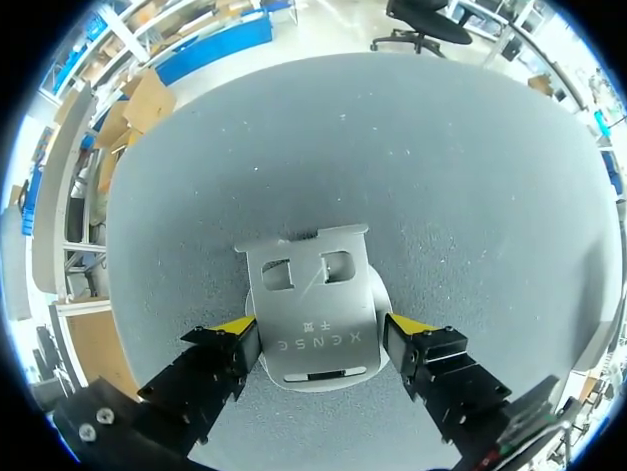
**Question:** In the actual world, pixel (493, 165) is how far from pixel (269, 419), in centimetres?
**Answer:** About 26.6cm

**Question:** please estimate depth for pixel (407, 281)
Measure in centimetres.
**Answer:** About 11.5cm

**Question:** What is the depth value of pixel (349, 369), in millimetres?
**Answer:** About 91mm

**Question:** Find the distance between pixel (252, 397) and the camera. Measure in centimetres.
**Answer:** About 11.1cm

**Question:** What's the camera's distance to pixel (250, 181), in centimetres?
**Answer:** About 13.1cm

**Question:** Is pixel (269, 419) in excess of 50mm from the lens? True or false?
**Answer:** True

